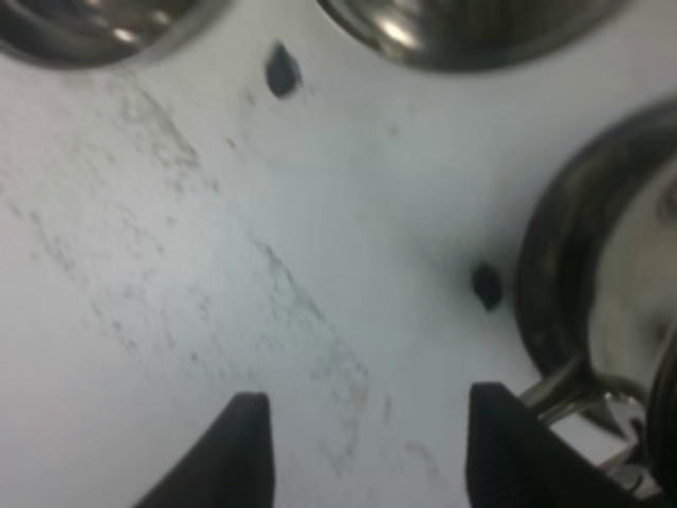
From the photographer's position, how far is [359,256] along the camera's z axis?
7.23 inches

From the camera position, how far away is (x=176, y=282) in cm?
19.6

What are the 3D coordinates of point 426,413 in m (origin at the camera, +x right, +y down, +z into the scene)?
(0.025, 0.046, 0.190)

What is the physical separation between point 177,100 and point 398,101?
0.207ft

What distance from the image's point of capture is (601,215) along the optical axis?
0.165 metres

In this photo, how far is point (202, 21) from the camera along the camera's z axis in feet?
0.584

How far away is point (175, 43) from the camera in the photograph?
0.180 metres

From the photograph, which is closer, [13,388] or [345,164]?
[345,164]

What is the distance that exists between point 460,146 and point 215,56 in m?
0.072

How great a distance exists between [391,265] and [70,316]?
10.4 centimetres

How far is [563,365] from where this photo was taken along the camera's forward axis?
177 millimetres

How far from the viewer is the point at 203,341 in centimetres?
19.8

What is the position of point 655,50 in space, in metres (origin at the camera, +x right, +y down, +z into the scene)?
(0.077, -0.050, 0.160)

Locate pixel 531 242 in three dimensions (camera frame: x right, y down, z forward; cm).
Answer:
(5.1, -0.3, 17.3)

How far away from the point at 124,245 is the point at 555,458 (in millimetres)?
147

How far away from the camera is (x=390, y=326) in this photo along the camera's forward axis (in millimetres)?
186

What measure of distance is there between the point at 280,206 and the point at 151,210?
0.130 ft

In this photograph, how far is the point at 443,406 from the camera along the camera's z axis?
0.188 metres

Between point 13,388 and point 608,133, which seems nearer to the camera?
point 608,133

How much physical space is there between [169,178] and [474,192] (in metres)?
0.088
